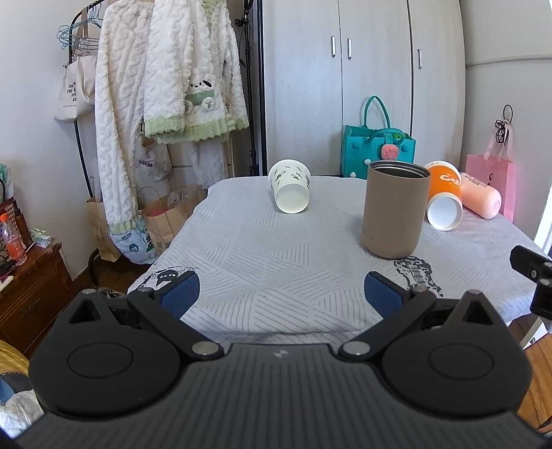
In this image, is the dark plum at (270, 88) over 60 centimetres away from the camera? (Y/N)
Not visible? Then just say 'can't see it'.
can't see it
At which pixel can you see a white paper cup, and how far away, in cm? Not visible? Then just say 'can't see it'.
(291, 190), 39.2 centimetres
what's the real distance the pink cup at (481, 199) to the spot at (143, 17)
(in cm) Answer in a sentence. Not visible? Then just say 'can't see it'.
As the crow flies, the pink cup at (481, 199) to the spot at (143, 17) is 116.7 centimetres.
